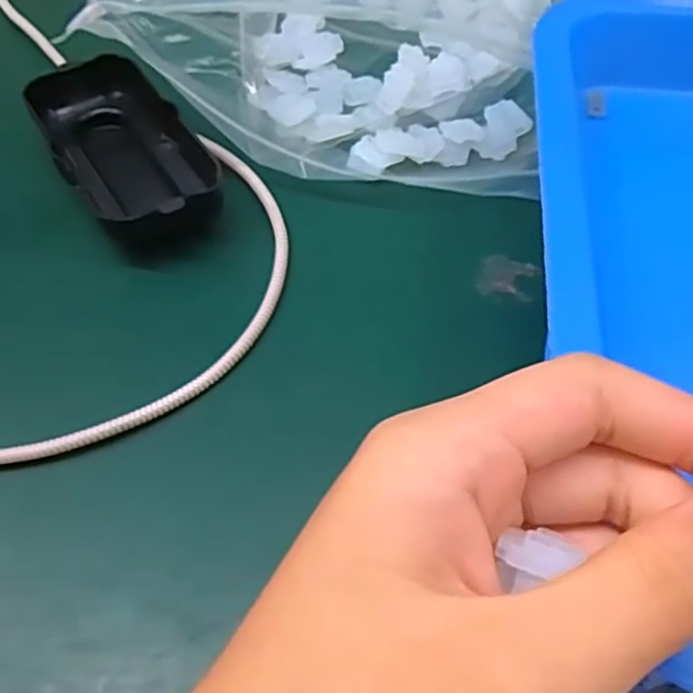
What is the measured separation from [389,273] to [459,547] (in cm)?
18.2

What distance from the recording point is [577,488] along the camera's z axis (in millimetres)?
138

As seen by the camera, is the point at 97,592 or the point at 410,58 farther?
the point at 410,58

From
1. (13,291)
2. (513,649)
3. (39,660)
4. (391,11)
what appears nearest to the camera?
(513,649)

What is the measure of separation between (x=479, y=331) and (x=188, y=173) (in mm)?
136

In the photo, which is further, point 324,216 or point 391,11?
point 391,11

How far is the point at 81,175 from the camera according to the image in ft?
0.976

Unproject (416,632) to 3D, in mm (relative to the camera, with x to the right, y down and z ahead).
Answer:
(10, 42, 106)

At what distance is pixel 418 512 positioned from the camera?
0.113 meters

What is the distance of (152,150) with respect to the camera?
315 millimetres

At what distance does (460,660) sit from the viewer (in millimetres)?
102

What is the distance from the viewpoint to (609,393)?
0.131 metres

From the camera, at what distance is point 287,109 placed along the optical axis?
1.086 ft

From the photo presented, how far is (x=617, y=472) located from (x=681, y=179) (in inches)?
7.45

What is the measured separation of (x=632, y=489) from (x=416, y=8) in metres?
0.324

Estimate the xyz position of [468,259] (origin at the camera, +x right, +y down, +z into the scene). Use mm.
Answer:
(49, -35, 286)

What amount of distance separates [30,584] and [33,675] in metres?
0.026

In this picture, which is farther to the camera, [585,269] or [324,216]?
[324,216]

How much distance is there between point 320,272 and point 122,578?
134mm

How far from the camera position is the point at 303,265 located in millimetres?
285

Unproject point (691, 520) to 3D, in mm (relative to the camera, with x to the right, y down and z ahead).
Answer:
(58, 29, 120)

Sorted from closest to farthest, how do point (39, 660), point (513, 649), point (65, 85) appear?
point (513, 649), point (39, 660), point (65, 85)

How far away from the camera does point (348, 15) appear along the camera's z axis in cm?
38.3
